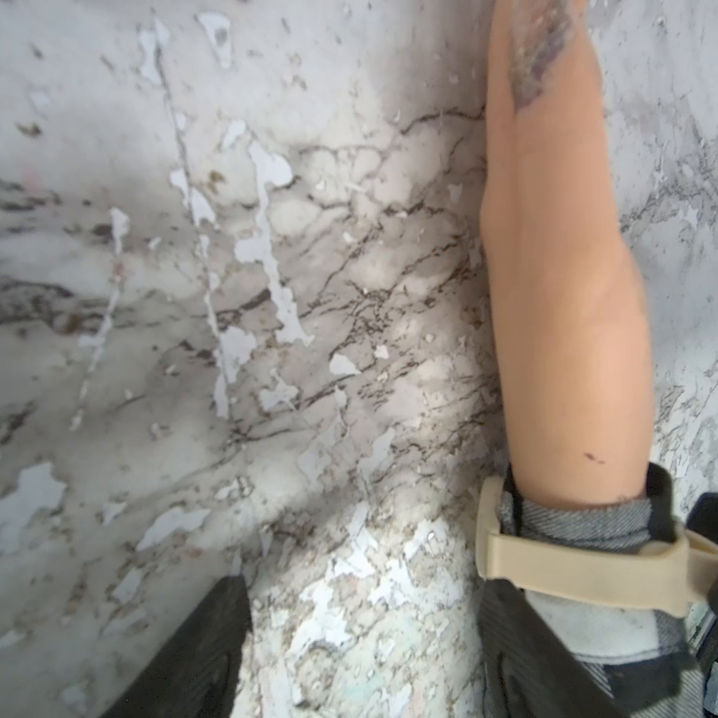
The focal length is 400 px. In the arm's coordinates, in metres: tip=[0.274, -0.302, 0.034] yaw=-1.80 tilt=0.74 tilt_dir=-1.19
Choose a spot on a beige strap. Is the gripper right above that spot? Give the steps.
Beige strap: at (663, 577)
Where the gripper would land: (316, 556)
Gap right in the picture ≈ 0.081 m
Gap up in the picture ≈ -0.007 m
Picture right, in the arm's axes = (cos(yaw), sin(yaw)) = (cos(-1.80), sin(-1.80)) = (-0.227, -0.974)
Picture up, in the arm's axes = (-sin(yaw), cos(yaw)) = (0.974, -0.227)
Move = gap right · picture right + gap up · picture up = 0.081 · (-0.227, -0.974) + (-0.007) · (0.974, -0.227) = (-0.025, -0.077) m
Target = tip + move = (0.274, -0.302) + (-0.025, -0.077) = (0.249, -0.379) m
Length of the move = √((-0.025)² + (-0.077)²) = 0.081 m
Lined up (within 0.02 m)? 0.081 ≥ 0.02, so no
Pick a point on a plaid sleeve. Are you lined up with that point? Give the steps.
Plaid sleeve: at (627, 644)
Where the gripper would land: (316, 556)
Gap right in the picture ≈ 0.079 m
Gap up in the picture ≈ -0.030 m
Picture right, in the arm's axes = (cos(yaw), sin(yaw)) = (cos(-1.80), sin(-1.80)) = (-0.227, -0.974)
Picture up, in the arm's axes = (-sin(yaw), cos(yaw)) = (0.974, -0.227)
Move = gap right · picture right + gap up · picture up = 0.079 · (-0.227, -0.974) + (-0.030) · (0.974, -0.227) = (-0.047, -0.070) m
Target = tip + move = (0.274, -0.302) + (-0.047, -0.070) = (0.227, -0.372) m
Length of the move = √((-0.047)² + (-0.070)²) = 0.084 m
Lined up (within 0.02 m)? 0.084 ≥ 0.02, so no
